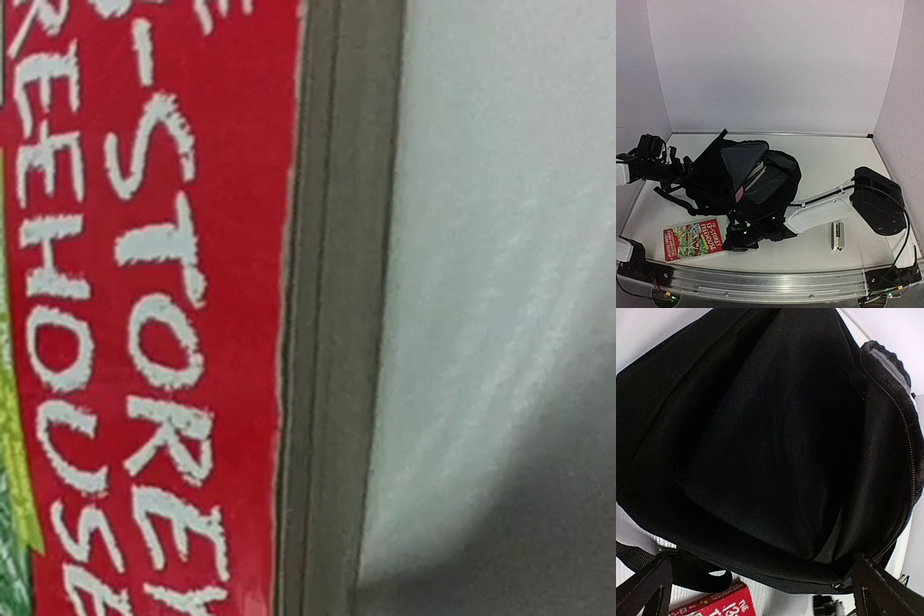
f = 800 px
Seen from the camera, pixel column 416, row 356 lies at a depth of 9.3 cm.
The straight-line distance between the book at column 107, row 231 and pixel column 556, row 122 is 6.1 cm.
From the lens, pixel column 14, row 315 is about 12.5 cm away.
